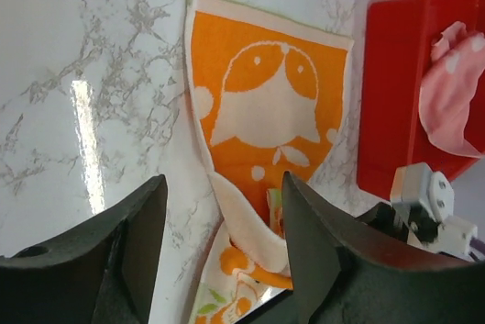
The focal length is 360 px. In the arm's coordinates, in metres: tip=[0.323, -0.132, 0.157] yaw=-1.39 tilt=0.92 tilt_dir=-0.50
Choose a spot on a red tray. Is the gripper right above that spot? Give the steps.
Red tray: pixel (405, 23)
Where the gripper would land: (95, 128)
Offset right in the picture ≈ 0.345 m
Offset up in the picture ≈ 0.087 m
Picture right, in the arm's axes = (cos(yaw), sin(yaw)) = (cos(-1.39), sin(-1.39)) = (0.180, -0.984)
Picture up, in the arm's axes = (-sin(yaw), cos(yaw)) = (0.984, 0.180)
Move = offset right × picture right + offset up × picture up = 0.345 × (0.180, -0.984) + 0.087 × (0.984, 0.180) = (0.148, -0.324) m
New position = tip + move = (0.323, -0.132) + (0.148, -0.324) = (0.471, -0.456) m
Length of the move = √(0.148² + (-0.324)²) = 0.356 m
Lined up (within 0.02 m)? 0.356 ≥ 0.02, so no
